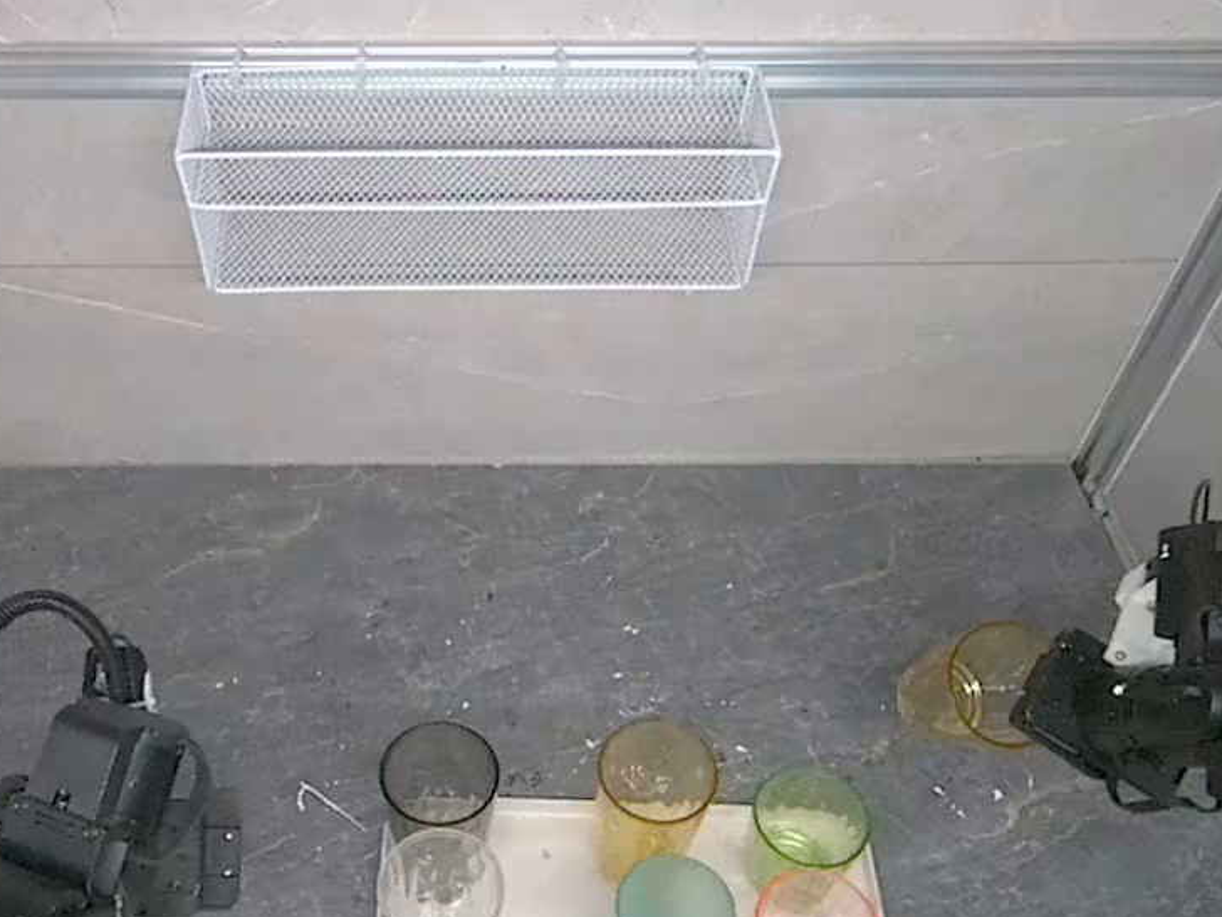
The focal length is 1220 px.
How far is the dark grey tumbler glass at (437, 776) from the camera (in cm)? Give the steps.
Endpoints: (375, 776), (499, 776)
Physical size: about 8.8 cm
Apparent size = 499 - 375 = 124 px
Distance = focal length * physical size / apparent size = 1220 * 8.8 / 124 = 86.6 cm
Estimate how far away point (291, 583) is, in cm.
114.9
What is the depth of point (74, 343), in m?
1.162
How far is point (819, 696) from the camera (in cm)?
106.9
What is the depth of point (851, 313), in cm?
114.1
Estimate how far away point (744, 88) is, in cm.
93.4
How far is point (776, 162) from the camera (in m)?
0.870
